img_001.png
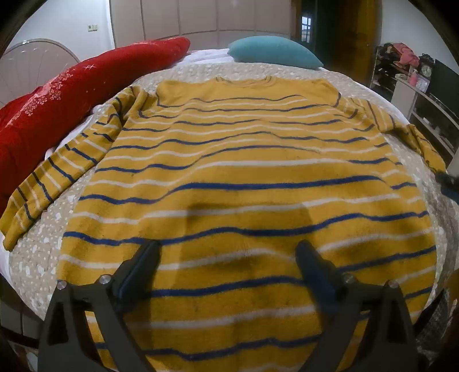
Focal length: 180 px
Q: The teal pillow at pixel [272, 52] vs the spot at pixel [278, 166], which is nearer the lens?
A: the spot at pixel [278, 166]
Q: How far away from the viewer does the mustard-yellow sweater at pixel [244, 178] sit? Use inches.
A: around 5.3 inches
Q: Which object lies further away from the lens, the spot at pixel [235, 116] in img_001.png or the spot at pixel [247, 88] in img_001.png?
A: the spot at pixel [247, 88] in img_001.png
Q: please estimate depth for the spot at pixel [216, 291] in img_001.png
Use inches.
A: around 3.3 inches
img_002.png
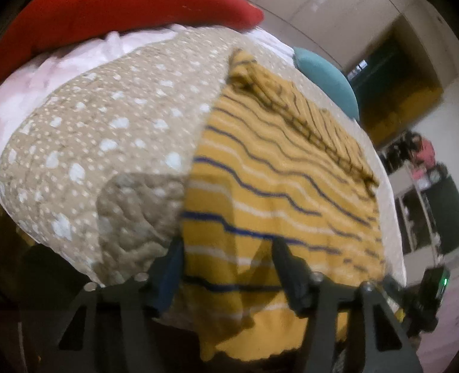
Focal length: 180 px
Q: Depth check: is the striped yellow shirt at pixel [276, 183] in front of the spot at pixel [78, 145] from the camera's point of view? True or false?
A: false
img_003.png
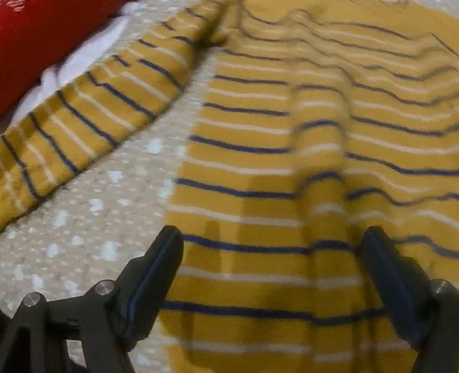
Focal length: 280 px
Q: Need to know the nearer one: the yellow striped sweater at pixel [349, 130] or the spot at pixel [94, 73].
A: the yellow striped sweater at pixel [349, 130]
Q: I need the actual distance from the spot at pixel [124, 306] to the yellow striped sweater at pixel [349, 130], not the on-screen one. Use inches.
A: around 7.4 inches
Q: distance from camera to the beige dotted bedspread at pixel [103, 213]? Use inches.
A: around 7.4 inches
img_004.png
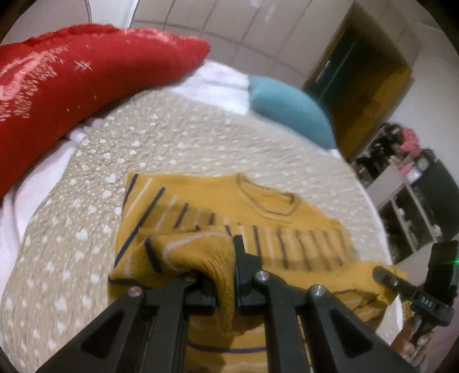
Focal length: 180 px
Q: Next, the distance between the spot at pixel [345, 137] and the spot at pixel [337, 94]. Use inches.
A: around 35.3 inches
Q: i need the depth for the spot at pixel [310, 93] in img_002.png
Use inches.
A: around 18.8 inches
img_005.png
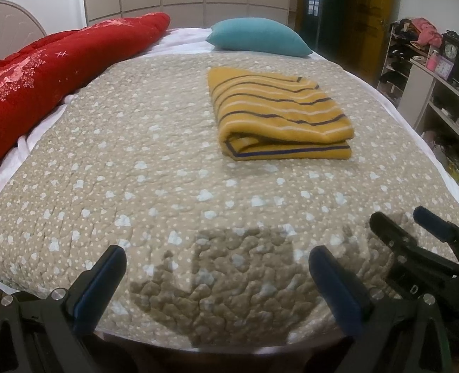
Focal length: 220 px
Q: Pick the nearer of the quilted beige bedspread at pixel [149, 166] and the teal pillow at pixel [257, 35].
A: the quilted beige bedspread
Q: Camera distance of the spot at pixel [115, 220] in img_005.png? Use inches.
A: around 8.1 inches
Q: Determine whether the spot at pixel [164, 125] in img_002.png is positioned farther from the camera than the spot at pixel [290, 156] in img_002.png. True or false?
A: false
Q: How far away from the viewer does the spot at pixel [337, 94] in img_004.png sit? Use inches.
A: around 98.3 inches
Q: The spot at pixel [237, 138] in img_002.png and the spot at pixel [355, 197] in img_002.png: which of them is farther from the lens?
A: the spot at pixel [355, 197] in img_002.png
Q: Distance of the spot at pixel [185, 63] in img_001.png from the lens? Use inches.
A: around 26.8 inches
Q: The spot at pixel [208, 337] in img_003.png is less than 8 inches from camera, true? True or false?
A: true
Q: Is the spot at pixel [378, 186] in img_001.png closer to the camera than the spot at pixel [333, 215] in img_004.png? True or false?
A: true
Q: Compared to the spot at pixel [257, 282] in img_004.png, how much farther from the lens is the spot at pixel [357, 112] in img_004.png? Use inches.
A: around 80.9 inches
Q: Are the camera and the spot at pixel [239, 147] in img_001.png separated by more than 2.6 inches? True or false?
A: true
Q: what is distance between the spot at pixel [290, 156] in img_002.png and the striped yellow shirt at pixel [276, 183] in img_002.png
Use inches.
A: around 2.5 inches
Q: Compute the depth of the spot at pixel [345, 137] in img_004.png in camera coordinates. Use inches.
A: around 91.4 inches
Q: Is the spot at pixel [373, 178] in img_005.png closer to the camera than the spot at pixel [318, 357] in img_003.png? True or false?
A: false
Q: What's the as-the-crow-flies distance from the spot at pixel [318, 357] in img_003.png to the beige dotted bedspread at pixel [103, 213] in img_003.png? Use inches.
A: around 6.4 inches
